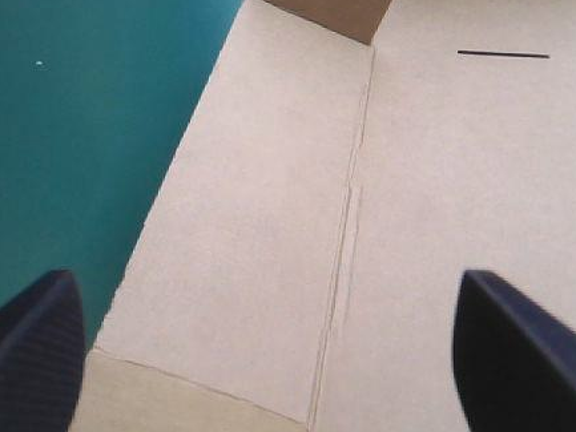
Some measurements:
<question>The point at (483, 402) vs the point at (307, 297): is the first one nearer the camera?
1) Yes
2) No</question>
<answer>1</answer>
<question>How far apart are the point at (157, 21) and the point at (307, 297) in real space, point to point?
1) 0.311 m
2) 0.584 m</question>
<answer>1</answer>
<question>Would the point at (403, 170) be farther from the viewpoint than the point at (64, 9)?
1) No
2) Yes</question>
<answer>1</answer>
